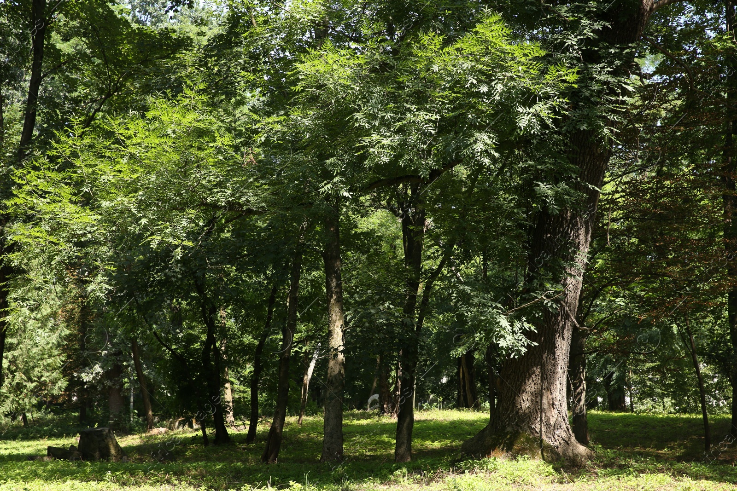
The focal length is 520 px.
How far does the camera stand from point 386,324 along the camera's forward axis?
9594 mm

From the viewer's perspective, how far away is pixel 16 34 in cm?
1227

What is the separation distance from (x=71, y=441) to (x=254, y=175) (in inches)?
542

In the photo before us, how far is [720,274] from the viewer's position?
866cm

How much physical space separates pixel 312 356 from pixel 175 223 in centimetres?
1170

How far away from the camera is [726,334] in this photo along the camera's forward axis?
13508 millimetres

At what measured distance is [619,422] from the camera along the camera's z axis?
14922mm

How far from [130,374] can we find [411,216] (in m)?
16.0

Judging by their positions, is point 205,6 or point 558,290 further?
point 205,6

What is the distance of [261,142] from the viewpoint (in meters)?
9.94

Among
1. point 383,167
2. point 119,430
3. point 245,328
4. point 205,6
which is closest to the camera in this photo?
point 383,167

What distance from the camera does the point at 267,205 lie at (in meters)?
8.16

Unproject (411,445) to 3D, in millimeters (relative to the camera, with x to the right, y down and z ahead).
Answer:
(875, 4117, 10766)

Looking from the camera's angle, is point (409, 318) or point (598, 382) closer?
point (409, 318)

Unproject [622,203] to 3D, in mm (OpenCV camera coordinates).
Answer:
(4950, -826, 10211)

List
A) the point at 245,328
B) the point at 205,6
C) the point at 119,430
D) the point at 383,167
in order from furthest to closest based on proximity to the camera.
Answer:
1. the point at 119,430
2. the point at 205,6
3. the point at 245,328
4. the point at 383,167

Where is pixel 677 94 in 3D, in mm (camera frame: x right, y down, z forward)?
(5899, -2886, 10008)

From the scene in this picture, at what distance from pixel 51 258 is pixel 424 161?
5784 mm

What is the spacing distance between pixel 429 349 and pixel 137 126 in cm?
696

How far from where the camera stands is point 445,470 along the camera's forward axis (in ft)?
24.0

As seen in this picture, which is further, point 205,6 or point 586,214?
point 205,6

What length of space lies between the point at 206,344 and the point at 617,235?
9.57m

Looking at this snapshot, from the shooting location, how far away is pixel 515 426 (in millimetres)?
7590
